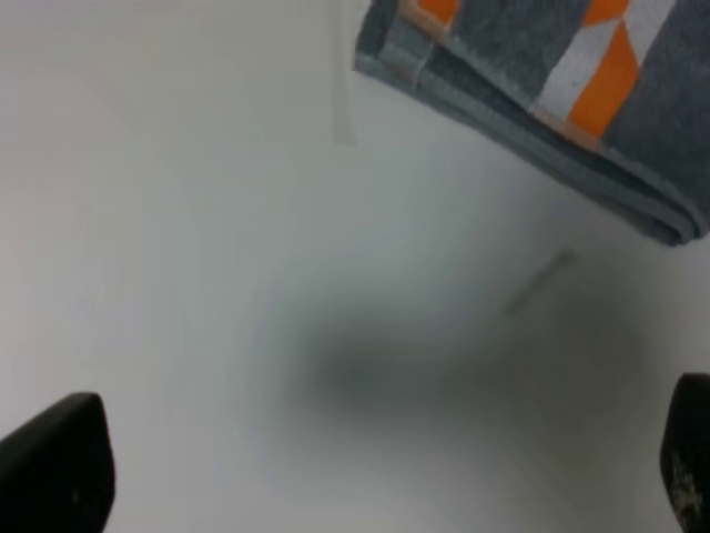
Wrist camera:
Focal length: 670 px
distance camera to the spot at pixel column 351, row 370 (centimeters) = 27
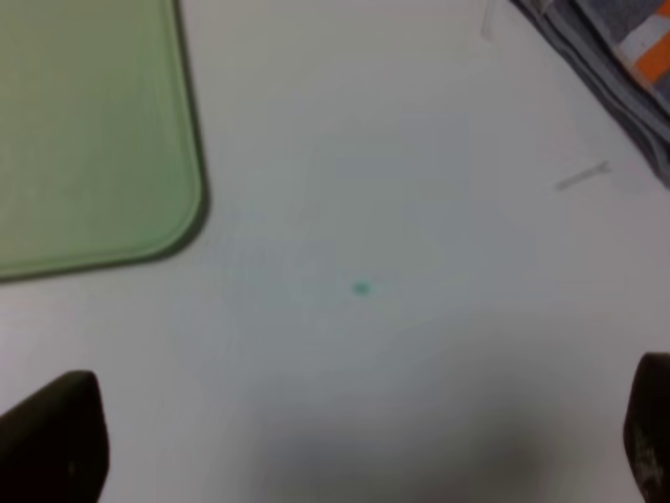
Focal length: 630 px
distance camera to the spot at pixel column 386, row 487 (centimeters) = 33
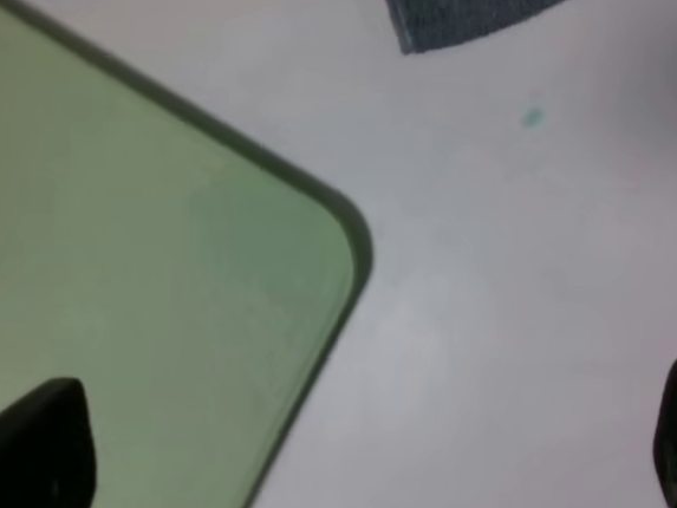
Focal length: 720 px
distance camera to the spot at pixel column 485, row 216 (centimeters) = 31
